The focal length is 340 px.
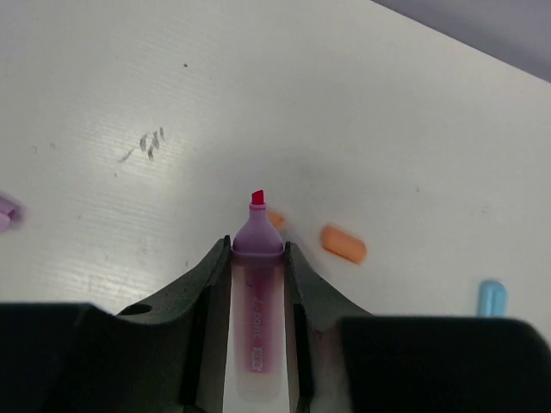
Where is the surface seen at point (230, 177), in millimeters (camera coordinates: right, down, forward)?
(-37, -26, 283)

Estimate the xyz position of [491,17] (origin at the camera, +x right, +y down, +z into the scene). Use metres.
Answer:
(0.188, -0.166, 0.289)

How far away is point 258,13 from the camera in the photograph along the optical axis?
0.272m

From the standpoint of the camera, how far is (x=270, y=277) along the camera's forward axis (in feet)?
0.468

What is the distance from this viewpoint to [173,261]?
0.923ft

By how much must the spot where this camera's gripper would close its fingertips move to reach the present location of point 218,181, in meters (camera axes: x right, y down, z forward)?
(-0.041, -0.041, 0.132)

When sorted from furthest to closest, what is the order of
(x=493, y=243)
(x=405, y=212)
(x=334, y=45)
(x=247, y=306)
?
1. (x=493, y=243)
2. (x=405, y=212)
3. (x=334, y=45)
4. (x=247, y=306)

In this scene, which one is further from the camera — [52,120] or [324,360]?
[52,120]

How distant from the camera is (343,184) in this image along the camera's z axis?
1.002 ft

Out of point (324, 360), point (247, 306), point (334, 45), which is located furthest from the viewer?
point (334, 45)

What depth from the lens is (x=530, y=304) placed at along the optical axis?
0.369 m

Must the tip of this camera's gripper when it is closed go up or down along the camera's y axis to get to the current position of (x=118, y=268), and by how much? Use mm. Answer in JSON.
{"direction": "down", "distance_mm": 31}

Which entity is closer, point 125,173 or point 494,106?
point 125,173

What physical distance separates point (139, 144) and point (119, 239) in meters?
0.078

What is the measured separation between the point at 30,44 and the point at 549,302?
0.551 m

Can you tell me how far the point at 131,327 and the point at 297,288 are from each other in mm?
55

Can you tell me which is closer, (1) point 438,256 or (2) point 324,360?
(2) point 324,360

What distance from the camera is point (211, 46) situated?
0.268 meters

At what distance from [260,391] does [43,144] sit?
23.3 cm

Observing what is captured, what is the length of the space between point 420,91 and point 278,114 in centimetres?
13.8

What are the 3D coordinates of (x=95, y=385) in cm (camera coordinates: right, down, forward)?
(-2.1, 2.1, 4.0)

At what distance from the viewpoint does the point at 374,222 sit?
31.6 centimetres

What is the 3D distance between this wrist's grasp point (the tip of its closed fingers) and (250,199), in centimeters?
14.2

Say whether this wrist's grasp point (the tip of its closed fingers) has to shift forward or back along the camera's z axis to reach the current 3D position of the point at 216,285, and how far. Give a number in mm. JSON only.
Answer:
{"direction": "back", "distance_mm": 53}

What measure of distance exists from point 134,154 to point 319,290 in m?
0.222

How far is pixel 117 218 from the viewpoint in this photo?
268 mm

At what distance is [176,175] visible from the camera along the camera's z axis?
0.898ft
